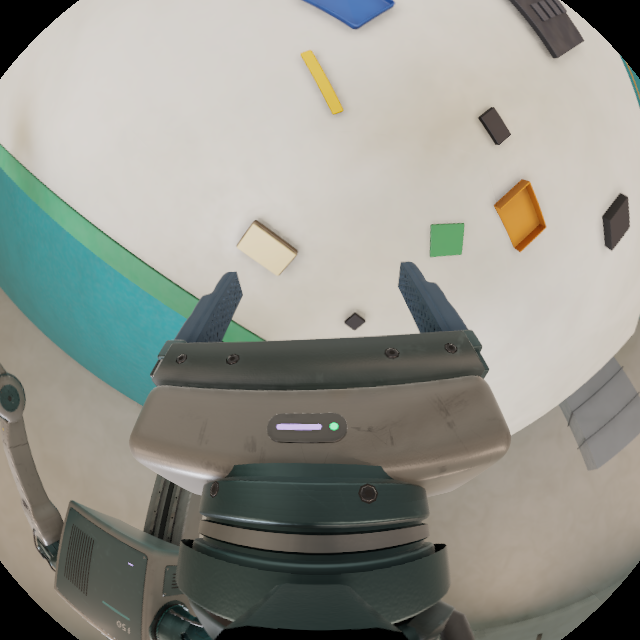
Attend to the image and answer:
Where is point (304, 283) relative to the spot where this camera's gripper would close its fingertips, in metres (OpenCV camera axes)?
(-0.024, -0.029, 0.219)

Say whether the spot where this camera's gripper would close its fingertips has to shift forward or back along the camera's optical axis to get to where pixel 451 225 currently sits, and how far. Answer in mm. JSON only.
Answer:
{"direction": "forward", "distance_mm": 145}

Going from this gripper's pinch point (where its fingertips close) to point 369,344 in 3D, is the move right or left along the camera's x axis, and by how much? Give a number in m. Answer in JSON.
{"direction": "right", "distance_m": 0.017}

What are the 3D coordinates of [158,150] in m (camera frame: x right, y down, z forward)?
(-0.232, -0.244, 0.231)

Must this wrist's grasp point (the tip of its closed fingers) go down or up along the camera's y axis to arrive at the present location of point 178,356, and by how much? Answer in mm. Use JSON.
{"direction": "down", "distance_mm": 42}

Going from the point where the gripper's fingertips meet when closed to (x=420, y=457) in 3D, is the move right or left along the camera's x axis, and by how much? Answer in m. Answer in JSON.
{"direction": "right", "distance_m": 0.024}

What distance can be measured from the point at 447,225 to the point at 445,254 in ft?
0.160

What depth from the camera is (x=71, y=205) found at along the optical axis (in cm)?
24.9

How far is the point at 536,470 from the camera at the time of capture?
7.083ft

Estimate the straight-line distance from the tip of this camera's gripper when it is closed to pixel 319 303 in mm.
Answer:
243

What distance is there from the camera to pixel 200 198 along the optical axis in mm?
287

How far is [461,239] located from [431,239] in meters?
0.054

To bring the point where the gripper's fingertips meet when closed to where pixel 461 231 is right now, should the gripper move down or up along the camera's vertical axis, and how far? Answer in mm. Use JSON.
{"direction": "up", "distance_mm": 107}

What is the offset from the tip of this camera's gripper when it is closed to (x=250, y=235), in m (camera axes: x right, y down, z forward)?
(-0.095, -0.088, 0.151)

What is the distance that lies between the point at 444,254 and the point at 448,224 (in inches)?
1.98

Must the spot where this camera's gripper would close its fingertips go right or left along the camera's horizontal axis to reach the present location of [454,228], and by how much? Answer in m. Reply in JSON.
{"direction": "right", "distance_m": 0.205}

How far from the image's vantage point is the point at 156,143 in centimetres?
22.4

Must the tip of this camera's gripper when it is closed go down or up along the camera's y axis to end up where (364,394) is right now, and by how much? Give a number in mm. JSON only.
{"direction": "down", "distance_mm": 48}

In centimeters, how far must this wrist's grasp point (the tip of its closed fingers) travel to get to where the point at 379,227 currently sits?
20.8

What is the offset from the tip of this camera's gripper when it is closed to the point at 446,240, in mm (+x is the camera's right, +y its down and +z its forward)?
(195, -93, 161)
